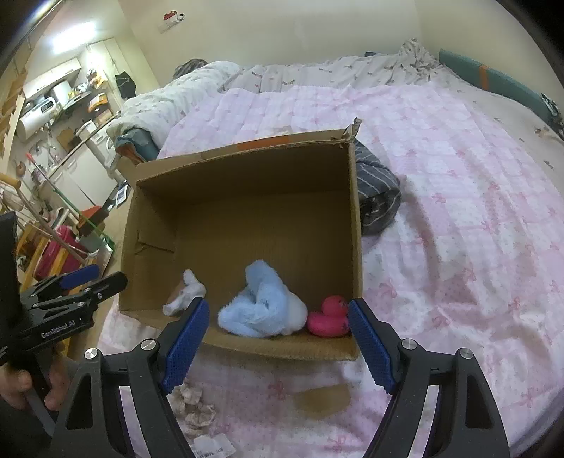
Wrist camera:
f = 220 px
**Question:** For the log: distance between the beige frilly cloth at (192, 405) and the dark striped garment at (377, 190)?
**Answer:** I get 13.7 inches.

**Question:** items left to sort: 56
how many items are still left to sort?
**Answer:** there are 56 items left to sort.

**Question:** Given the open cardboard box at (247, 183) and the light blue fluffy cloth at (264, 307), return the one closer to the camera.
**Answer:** Looks like the light blue fluffy cloth.

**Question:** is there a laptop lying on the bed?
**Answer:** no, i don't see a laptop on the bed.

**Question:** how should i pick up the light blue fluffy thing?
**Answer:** pinch a raised fold of it gently and lift straight up so it doesn't snag.

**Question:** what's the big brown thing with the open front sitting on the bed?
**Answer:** a cardboard box

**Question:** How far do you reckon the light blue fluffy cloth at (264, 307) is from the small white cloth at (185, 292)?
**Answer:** Straight line: 5.3 inches.

